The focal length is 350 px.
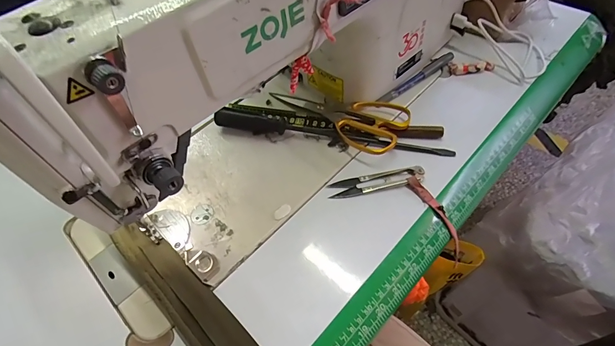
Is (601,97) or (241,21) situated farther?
(601,97)

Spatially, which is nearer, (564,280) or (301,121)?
(301,121)

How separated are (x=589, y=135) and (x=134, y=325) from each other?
2.737 ft

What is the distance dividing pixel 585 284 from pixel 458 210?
1.209 ft

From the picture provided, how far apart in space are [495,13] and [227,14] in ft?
1.32

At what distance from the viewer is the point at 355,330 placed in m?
0.31

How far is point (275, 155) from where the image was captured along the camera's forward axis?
41.6 centimetres

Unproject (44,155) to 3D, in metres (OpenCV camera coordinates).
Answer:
(-0.153, -0.010, 0.205)

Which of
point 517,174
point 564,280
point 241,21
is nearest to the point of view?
point 241,21

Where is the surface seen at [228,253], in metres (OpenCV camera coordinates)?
(-0.078, 0.079, 0.349)

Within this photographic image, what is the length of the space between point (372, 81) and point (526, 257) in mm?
439

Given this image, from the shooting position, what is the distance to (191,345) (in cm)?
29.4

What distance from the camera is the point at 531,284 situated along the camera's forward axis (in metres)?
0.63

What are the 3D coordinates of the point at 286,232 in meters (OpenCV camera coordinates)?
(-0.021, 0.060, 0.356)

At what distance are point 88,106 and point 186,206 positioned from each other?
0.19 metres

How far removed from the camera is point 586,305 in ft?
1.89

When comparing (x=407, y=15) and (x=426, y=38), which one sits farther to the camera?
(x=426, y=38)

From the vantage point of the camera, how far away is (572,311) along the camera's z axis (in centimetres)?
60.2

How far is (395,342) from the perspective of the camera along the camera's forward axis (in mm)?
446

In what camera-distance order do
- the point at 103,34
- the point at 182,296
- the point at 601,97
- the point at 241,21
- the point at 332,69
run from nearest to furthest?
the point at 103,34 < the point at 241,21 < the point at 182,296 < the point at 332,69 < the point at 601,97

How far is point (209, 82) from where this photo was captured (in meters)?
0.26

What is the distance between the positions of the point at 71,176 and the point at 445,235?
0.33 metres

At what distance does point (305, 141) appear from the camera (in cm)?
42.5
